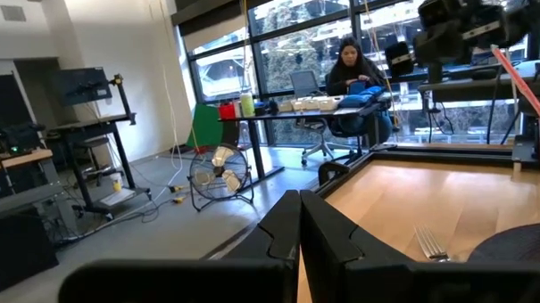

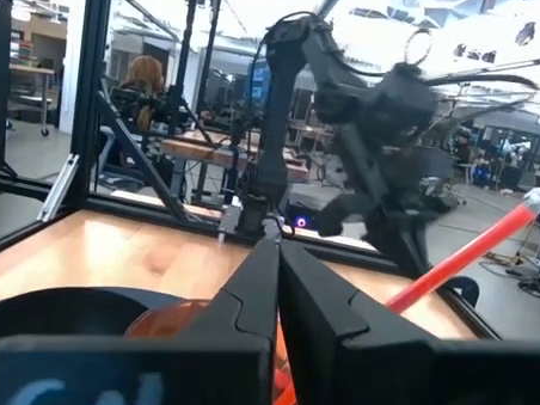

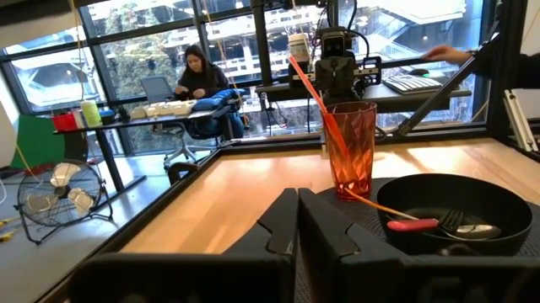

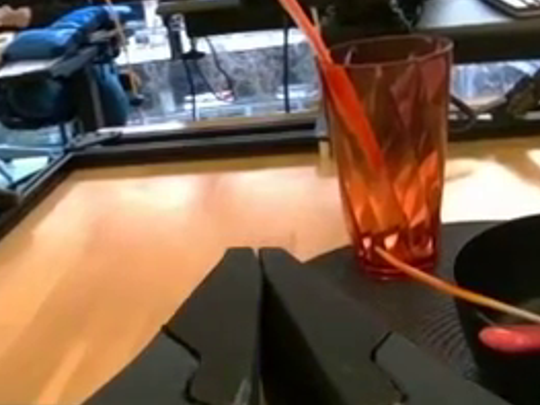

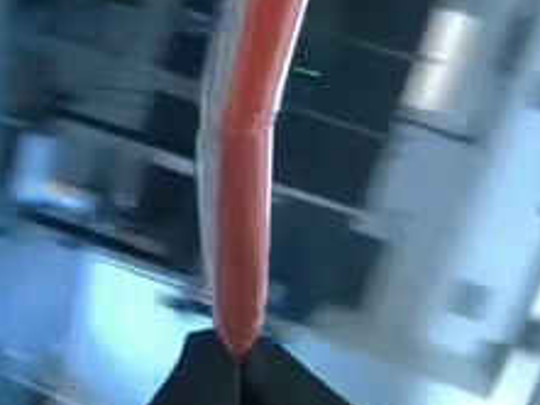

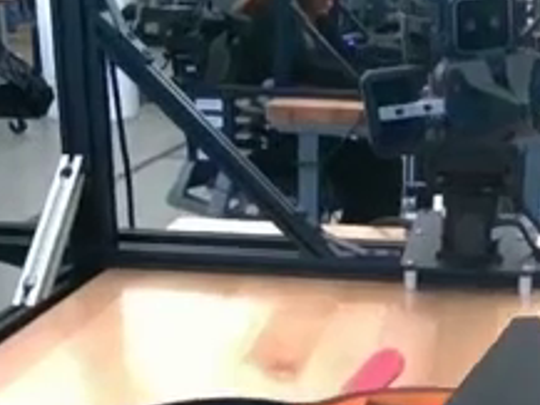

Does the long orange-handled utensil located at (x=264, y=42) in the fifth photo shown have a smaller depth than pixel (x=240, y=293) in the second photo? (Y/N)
N.
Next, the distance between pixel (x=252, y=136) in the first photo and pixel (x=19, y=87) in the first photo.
6.5 feet.
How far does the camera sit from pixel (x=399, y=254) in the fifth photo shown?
10.9 feet.
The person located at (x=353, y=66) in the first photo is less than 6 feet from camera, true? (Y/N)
N.
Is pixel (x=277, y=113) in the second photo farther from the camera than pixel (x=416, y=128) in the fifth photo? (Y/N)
N.
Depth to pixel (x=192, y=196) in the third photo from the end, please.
2.3 feet.
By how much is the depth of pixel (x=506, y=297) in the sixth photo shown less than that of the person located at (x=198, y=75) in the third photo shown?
6.3 feet.
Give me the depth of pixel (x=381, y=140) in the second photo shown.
1.5 feet.
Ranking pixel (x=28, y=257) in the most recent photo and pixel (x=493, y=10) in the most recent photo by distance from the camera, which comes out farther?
Pixel (x=28, y=257) in the most recent photo.
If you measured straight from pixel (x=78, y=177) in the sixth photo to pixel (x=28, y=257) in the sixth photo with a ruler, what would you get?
0.3 feet.
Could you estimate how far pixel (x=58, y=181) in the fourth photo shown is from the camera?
2.5 feet.
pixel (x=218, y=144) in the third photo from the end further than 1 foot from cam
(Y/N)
Y.
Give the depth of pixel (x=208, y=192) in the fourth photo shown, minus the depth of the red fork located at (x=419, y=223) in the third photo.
1.2 feet.
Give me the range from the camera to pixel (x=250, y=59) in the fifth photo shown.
0.3 feet.
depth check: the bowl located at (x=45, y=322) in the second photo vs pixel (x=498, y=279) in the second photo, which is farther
Pixel (x=498, y=279) in the second photo.
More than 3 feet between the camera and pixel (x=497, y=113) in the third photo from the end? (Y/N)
N.
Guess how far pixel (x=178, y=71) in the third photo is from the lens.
11.6 feet.
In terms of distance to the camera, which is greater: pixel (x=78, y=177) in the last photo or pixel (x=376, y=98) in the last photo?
Pixel (x=78, y=177) in the last photo.
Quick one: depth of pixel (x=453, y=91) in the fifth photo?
10.5 feet.
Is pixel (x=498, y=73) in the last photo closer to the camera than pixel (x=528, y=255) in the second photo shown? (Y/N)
Y.
